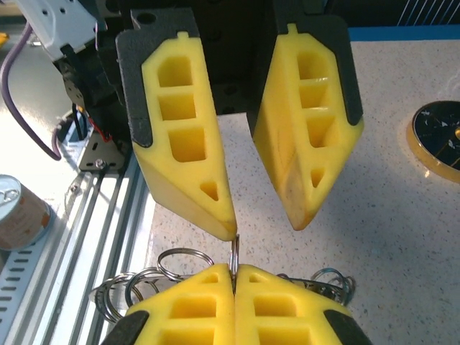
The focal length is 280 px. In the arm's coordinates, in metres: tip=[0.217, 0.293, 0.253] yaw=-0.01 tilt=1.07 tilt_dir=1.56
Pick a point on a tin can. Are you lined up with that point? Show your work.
Tin can: at (24, 213)
Where the gripper would land if lowered straight down: (236, 342)
Gap right in the image ~ -0.247 m
Gap up in the image ~ 0.129 m
Image right, in the arm's axes = (cos(yaw), sin(yaw)) = (cos(-0.01), sin(-0.01)) = (1.000, -0.010)
Image up, in the arm's axes = (-sin(yaw), cos(yaw)) = (0.010, 1.000)
Move = gap right * image right + gap up * image up = -0.247 * (1.000, -0.010) + 0.129 * (0.010, 1.000) = (-0.246, 0.131) m
New position = tip + move = (0.217, 0.293) + (-0.246, 0.131) = (-0.029, 0.424) m
Distance to move = sqrt((-0.246)**2 + 0.131**2) = 0.279 m
Lined up (within 0.02 m)? 0.279 >= 0.02, so no
